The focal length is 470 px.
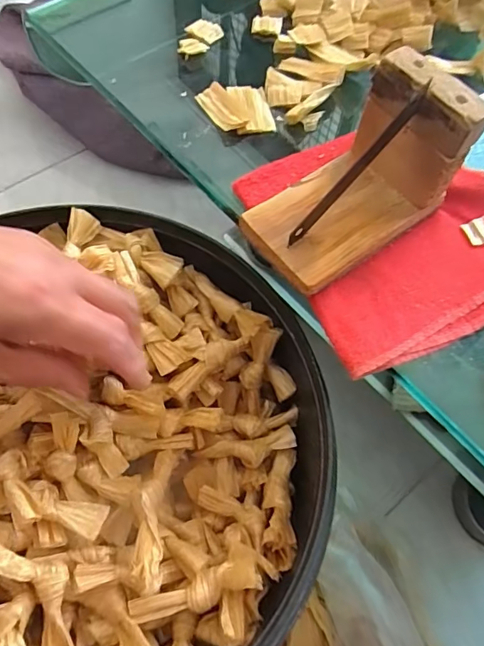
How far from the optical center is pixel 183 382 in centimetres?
31.2

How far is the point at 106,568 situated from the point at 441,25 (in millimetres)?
478

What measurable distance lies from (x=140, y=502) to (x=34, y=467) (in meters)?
0.064

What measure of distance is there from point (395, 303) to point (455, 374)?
0.984 ft

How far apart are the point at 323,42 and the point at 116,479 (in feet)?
1.156

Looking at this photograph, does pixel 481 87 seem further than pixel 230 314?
Yes

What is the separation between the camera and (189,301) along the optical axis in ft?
1.118

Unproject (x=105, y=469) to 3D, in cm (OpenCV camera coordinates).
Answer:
(-8.4, 9.0, 29.1)

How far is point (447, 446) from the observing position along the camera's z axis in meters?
0.520

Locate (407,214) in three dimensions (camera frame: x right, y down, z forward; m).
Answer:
(0.097, -0.063, 0.277)

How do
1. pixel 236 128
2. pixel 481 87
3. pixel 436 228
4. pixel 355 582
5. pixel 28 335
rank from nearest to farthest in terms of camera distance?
1. pixel 28 335
2. pixel 436 228
3. pixel 236 128
4. pixel 481 87
5. pixel 355 582

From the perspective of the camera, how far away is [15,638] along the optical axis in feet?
0.773

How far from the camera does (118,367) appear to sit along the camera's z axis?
24.5 centimetres

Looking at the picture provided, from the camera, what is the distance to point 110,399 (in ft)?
0.985

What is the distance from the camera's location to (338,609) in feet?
1.547

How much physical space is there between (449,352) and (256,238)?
34.5cm

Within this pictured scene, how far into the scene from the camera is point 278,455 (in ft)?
1.084

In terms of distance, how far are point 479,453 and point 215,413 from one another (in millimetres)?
154

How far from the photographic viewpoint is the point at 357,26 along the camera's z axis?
37.1 cm

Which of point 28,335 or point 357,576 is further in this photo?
point 357,576

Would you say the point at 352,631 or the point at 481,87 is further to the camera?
the point at 352,631

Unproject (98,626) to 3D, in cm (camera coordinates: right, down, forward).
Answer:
(-8.0, 16.9, 26.4)

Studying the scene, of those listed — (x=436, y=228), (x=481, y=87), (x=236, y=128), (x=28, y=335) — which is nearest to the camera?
(x=28, y=335)
